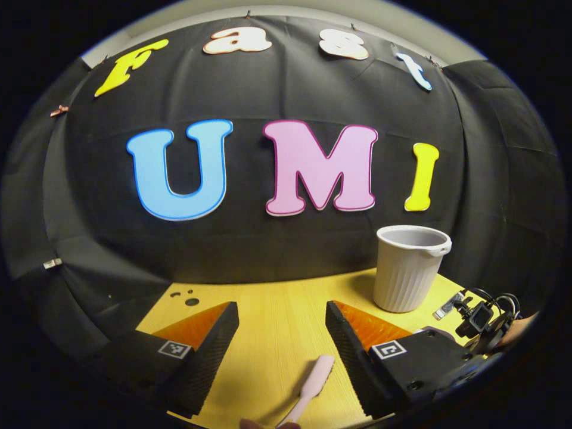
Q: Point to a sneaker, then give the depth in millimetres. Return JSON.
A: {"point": null, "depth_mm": null}
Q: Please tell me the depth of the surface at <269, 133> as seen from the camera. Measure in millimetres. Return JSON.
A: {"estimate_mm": 451}
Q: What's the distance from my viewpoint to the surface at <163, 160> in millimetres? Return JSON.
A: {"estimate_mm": 422}
